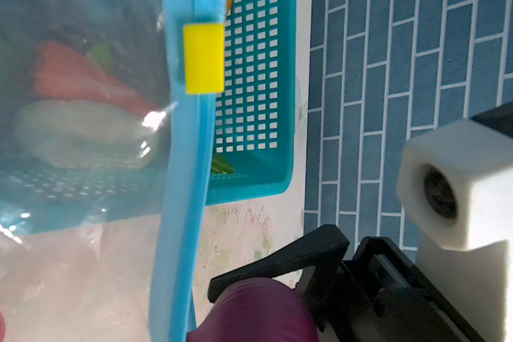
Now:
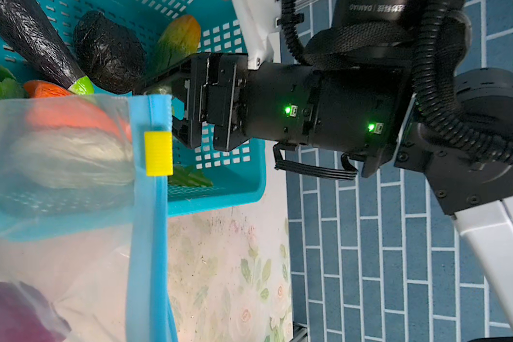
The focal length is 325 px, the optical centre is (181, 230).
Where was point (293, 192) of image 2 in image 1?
[311, 182]
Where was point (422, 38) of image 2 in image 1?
moved
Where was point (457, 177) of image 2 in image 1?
moved
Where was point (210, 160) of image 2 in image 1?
[232, 144]
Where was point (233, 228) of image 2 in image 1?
[249, 218]
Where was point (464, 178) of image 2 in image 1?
moved
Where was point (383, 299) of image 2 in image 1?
hidden
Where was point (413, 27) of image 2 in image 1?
moved
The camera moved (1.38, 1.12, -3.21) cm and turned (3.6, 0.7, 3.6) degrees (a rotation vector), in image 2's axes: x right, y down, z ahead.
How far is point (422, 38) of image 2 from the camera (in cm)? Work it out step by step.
Match in image 1: it moved, so can't triangulate
Estimated depth ≈ 17.3 cm
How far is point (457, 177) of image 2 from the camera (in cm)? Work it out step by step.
Match in image 1: it moved, so can't triangulate
Estimated depth ≈ 19.6 cm
